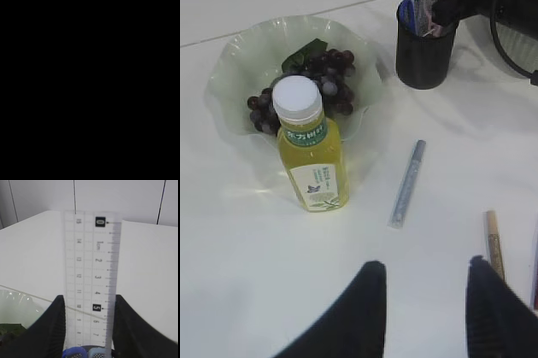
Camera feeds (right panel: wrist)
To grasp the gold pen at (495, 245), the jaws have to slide right.
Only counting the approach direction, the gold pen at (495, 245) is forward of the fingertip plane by 0.353 meters.
